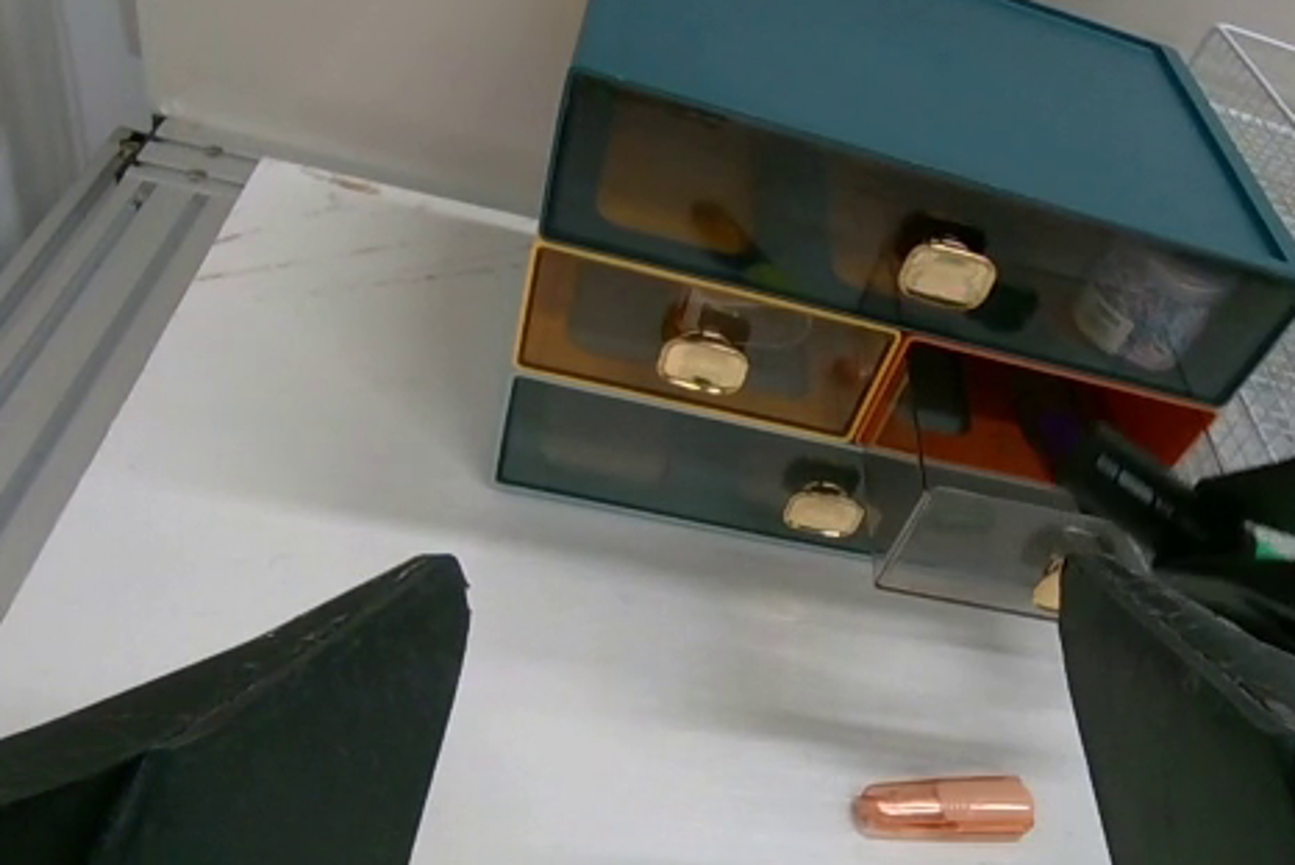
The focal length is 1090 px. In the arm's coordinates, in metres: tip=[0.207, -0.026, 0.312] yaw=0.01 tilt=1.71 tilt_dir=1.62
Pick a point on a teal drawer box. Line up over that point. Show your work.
Teal drawer box: at (901, 84)
Going straight down, the gripper lands: below the picture
Offset right in the picture ~ 0.078 m
Offset up in the picture ~ 0.361 m
Picture right, in the arm's axes = (cos(yaw), sin(yaw)) = (cos(0.01), sin(0.01)) = (1.000, 0.010)
Picture up, in the arm's axes = (-sin(yaw), cos(yaw)) = (-0.010, 1.000)
Move = offset right * picture right + offset up * picture up = 0.078 * (1.000, 0.010) + 0.361 * (-0.010, 1.000) = (0.074, 0.362) m
Goal = tip + move = (0.207, -0.026) + (0.074, 0.362) = (0.281, 0.336) m
Distance to move = sqrt(0.074**2 + 0.362**2) = 0.369 m
Lined up already (within 0.02 m)? 0.369 >= 0.02, so no
